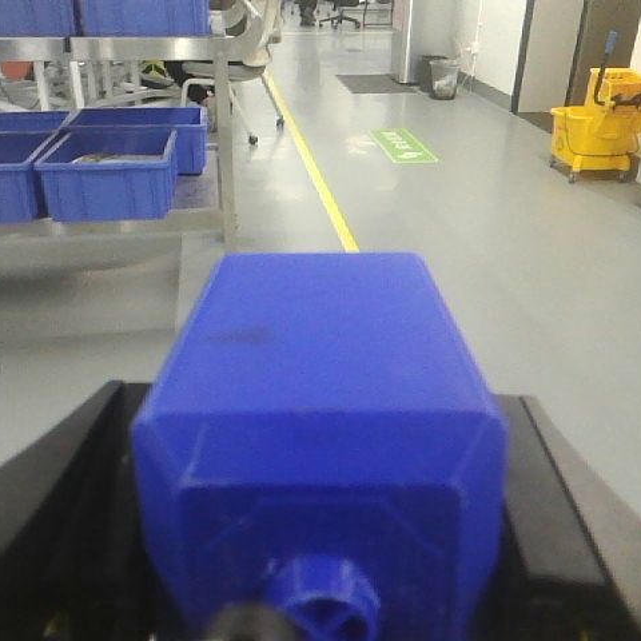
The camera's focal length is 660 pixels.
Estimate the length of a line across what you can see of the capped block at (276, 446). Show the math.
True size ~ 4.3 cm
Opposite edges: (134, 446), (506, 446)
Apparent size = 506 - 134 = 372 px
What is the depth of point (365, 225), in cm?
287.1
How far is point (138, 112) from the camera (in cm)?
223.1
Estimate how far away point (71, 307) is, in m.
2.205
